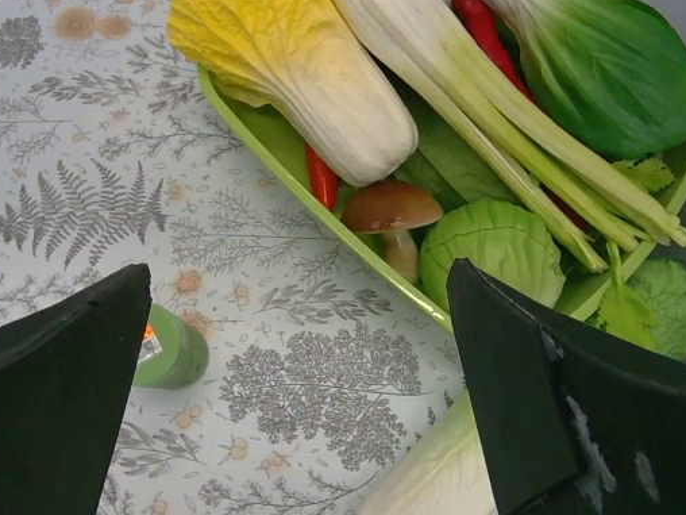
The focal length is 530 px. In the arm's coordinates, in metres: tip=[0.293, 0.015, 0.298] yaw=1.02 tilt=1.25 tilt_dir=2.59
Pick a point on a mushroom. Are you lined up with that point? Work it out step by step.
Mushroom: at (392, 204)
Where the gripper would land, going straight down: (302, 366)
Gap right in the image: about 0.064 m
Gap up in the image: about 0.108 m
Image right, in the arm's axes = (cos(yaw), sin(yaw)) = (cos(1.02), sin(1.02)) = (0.523, 0.852)
Image up, in the arm's axes = (-sin(yaw), cos(yaw)) = (-0.852, 0.523)
Move = gap right * image right + gap up * image up = 0.064 * (0.523, 0.852) + 0.108 * (-0.852, 0.523) = (-0.059, 0.111) m
Target = tip + move = (0.293, 0.015) + (-0.059, 0.111) = (0.234, 0.126) m
Distance to move = sqrt((-0.059)^2 + 0.111^2) = 0.126 m
Lined up (within 0.02 m)? 0.126 >= 0.02, so no
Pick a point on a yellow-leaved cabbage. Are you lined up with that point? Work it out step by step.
Yellow-leaved cabbage: at (291, 53)
Where the gripper would land, going straight down: (302, 366)
Gap right in the image: about -0.009 m
Gap up in the image: about 0.199 m
Image right, in the arm's axes = (cos(yaw), sin(yaw)) = (cos(1.02), sin(1.02)) = (0.523, 0.852)
Image up, in the arm's axes = (-sin(yaw), cos(yaw)) = (-0.852, 0.523)
Move = gap right * image right + gap up * image up = -0.009 * (0.523, 0.852) + 0.199 * (-0.852, 0.523) = (-0.174, 0.096) m
Target = tip + move = (0.293, 0.015) + (-0.174, 0.096) = (0.119, 0.111) m
Distance to move = sqrt((-0.174)^2 + 0.096^2) = 0.199 m
Lined up (within 0.02 m)? 0.199 >= 0.02, so no
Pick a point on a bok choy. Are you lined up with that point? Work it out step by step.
Bok choy: at (588, 53)
Where the gripper would land, going straight down: (302, 366)
Gap right in the image: about 0.202 m
Gap up in the image: about 0.205 m
Image right, in the arm's axes = (cos(yaw), sin(yaw)) = (cos(1.02), sin(1.02)) = (0.523, 0.852)
Image up, in the arm's axes = (-sin(yaw), cos(yaw)) = (-0.852, 0.523)
Move = gap right * image right + gap up * image up = 0.202 * (0.523, 0.852) + 0.205 * (-0.852, 0.523) = (-0.069, 0.279) m
Target = tip + move = (0.293, 0.015) + (-0.069, 0.279) = (0.224, 0.294) m
Distance to move = sqrt((-0.069)^2 + 0.279^2) = 0.287 m
Lined up (within 0.02 m)? 0.287 >= 0.02, so no
